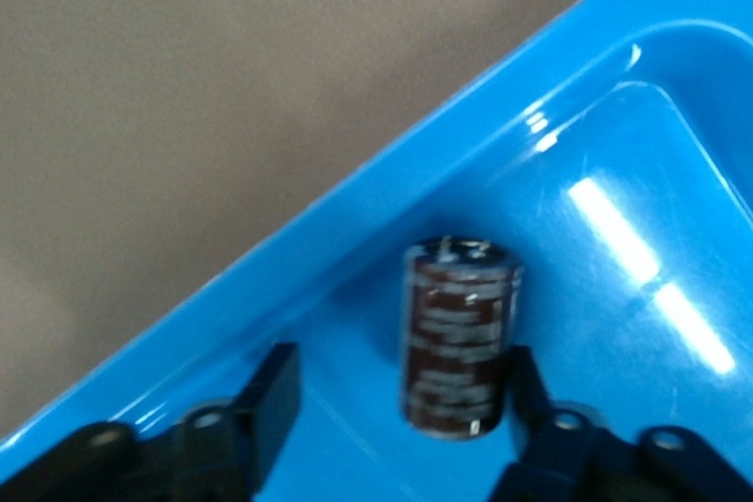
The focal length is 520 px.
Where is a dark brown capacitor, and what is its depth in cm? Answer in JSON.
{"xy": [459, 338], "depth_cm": 12.3}
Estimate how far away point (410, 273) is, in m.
0.128
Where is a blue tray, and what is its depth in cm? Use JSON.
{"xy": [699, 101], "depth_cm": 13.2}
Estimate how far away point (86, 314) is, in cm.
16.1
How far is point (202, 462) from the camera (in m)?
0.093
